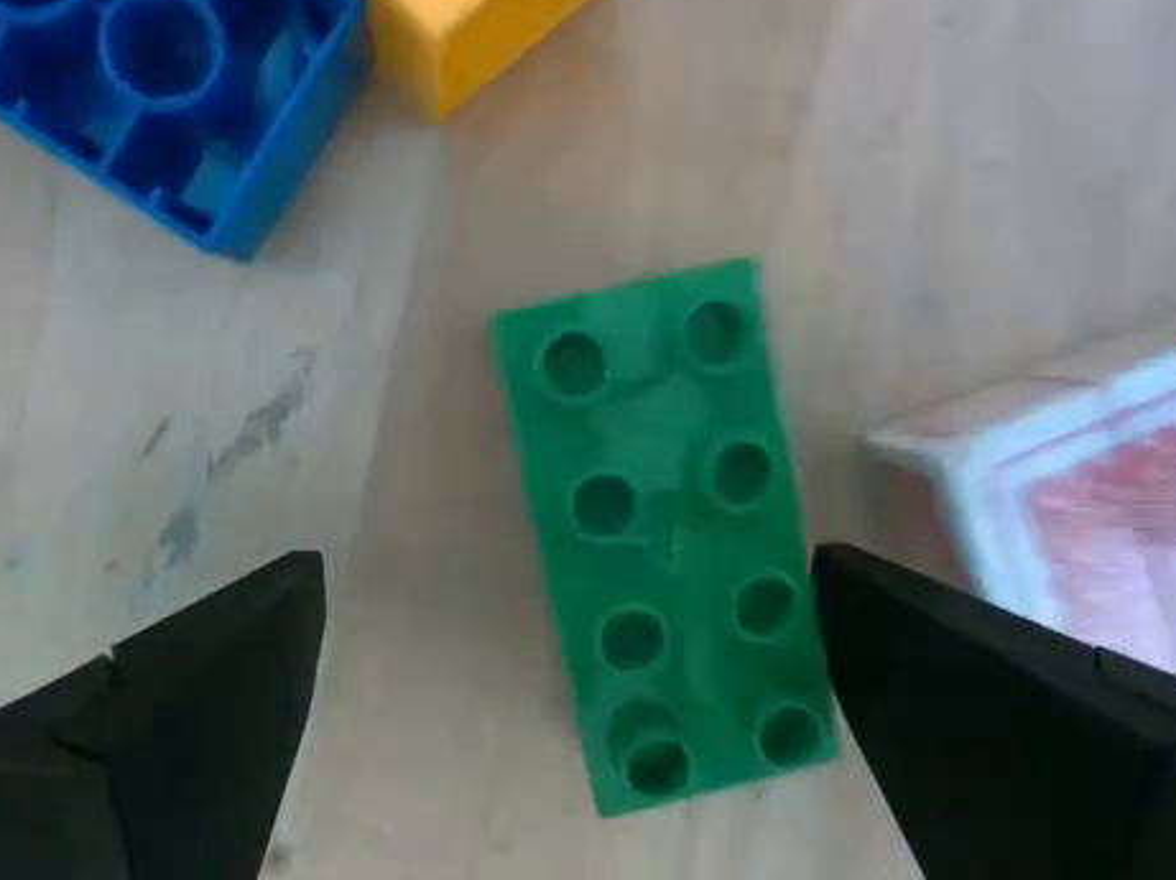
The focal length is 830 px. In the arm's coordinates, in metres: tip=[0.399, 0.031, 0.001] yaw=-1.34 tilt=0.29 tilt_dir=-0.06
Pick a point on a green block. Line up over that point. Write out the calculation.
Green block: pixel (636, 360)
Where the gripper would land: (562, 573)
Offset right in the picture ≈ 0.005 m
Offset up in the picture ≈ 0.027 m
Picture right, in the arm's axes = (cos(yaw), sin(yaw)) = (cos(-1.34), sin(-1.34)) = (0.229, -0.973)
Picture up, in the arm's axes = (-sin(yaw), cos(yaw)) = (0.973, 0.229)
Move = offset right · picture right + offset up · picture up = 0.005 · (0.229, -0.973) + 0.027 · (0.973, 0.229) = (0.027, 0.001) m
Goal = tip + move = (0.399, 0.031) + (0.027, 0.001) = (0.426, 0.032) m
Length of the move = √(0.027² + 0.001²) = 0.027 m
Lined up already (within 0.02 m)? 0.027 ≥ 0.02, so no
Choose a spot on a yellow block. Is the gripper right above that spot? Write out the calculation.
Yellow block: pixel (465, 14)
Where the gripper would land: (562, 573)
Offset right in the picture ≈ -0.013 m
Offset up in the picture ≈ 0.061 m
Picture right, in the arm's axes = (cos(yaw), sin(yaw)) = (cos(-1.34), sin(-1.34)) = (0.229, -0.973)
Picture up, in the arm's axes = (-sin(yaw), cos(yaw)) = (0.973, 0.229)
Move = offset right · picture right + offset up · picture up = -0.013 · (0.229, -0.973) + 0.061 · (0.973, 0.229) = (0.056, 0.027) m
Goal = tip + move = (0.399, 0.031) + (0.056, 0.027) = (0.455, 0.058) m
Length of the move = √(0.056² + 0.027²) = 0.062 m
Lined up (within 0.02 m)? 0.062 ≥ 0.02, so no
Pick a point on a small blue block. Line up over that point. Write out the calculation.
Small blue block: pixel (177, 67)
Where the gripper would land: (562, 573)
Offset right in the picture ≈ -0.044 m
Offset up in the picture ≈ 0.061 m
Picture right, in the arm's axes = (cos(yaw), sin(yaw)) = (cos(-1.34), sin(-1.34)) = (0.229, -0.973)
Picture up, in the arm's axes = (-sin(yaw), cos(yaw)) = (0.973, 0.229)
Move = offset right · picture right + offset up · picture up = -0.044 · (0.229, -0.973) + 0.061 · (0.973, 0.229) = (0.049, 0.057) m
Goal = tip + move = (0.399, 0.031) + (0.049, 0.057) = (0.448, 0.088) m
Length of the move = √(0.049² + 0.057²) = 0.075 m
Lined up already (within 0.02 m)? 0.075 ≥ 0.02, so no
